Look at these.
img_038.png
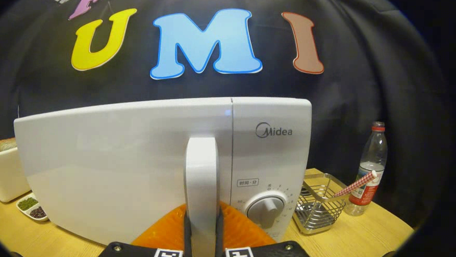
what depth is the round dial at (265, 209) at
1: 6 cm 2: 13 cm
2: 13 cm
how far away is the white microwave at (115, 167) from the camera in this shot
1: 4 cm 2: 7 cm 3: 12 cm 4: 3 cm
3: 12 cm
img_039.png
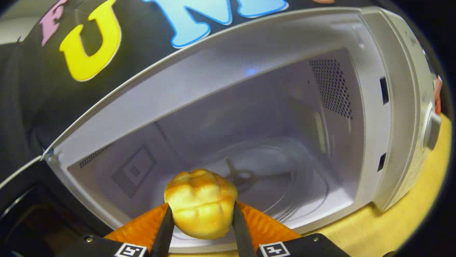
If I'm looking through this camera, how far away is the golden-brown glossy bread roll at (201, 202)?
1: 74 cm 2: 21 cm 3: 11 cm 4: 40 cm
3: 11 cm
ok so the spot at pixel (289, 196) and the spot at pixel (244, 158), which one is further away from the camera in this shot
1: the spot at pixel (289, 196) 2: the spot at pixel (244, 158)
2: the spot at pixel (244, 158)
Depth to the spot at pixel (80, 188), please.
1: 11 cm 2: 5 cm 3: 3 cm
1: 11 cm
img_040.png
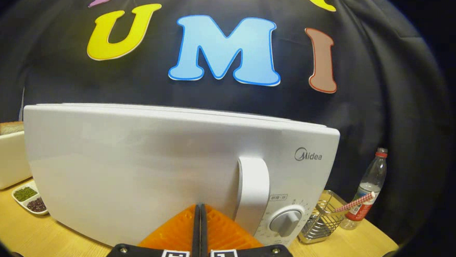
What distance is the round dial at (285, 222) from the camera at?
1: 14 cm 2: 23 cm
1: 14 cm
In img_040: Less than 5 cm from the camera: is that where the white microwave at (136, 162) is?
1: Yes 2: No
2: No
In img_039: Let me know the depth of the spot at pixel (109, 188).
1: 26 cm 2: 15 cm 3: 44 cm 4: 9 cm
2: 15 cm
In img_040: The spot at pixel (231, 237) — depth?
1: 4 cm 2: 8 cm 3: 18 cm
2: 8 cm
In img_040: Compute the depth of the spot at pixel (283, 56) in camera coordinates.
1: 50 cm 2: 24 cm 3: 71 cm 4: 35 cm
1: 50 cm
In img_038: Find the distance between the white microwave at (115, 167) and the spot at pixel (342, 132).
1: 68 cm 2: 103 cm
1: 68 cm
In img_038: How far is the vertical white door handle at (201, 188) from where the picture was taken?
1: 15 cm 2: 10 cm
2: 10 cm
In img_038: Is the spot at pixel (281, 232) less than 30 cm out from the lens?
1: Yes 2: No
1: Yes
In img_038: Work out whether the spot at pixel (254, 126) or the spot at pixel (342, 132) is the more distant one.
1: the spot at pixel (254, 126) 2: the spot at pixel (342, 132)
2: the spot at pixel (342, 132)
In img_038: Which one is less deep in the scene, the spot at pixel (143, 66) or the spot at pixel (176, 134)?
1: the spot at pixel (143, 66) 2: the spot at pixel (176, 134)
2: the spot at pixel (176, 134)
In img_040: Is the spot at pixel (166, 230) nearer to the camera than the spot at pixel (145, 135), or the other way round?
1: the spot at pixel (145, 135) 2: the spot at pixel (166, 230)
2: the spot at pixel (166, 230)
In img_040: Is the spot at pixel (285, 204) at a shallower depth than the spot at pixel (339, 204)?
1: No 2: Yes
2: Yes
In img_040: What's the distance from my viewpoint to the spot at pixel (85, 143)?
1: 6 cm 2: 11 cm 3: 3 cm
2: 11 cm
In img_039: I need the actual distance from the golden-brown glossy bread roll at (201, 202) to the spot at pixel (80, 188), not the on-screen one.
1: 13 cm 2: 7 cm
1: 13 cm
